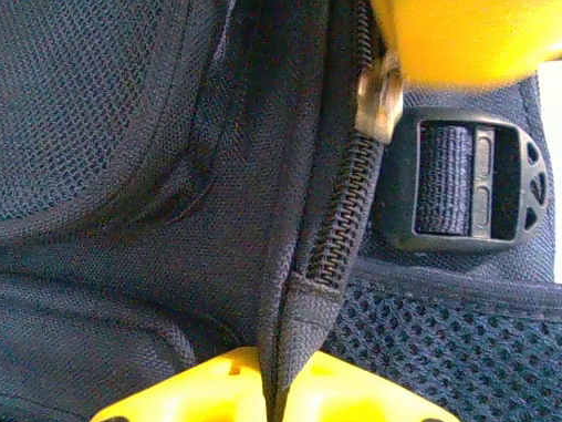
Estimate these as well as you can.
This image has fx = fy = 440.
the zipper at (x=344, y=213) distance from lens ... 82 mm.
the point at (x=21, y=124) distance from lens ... 109 mm.
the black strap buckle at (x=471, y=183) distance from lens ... 94 mm.
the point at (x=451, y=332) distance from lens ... 92 mm.
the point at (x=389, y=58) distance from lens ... 79 mm.
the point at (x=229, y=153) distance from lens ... 102 mm.
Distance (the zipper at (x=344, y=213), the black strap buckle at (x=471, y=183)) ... 32 mm.
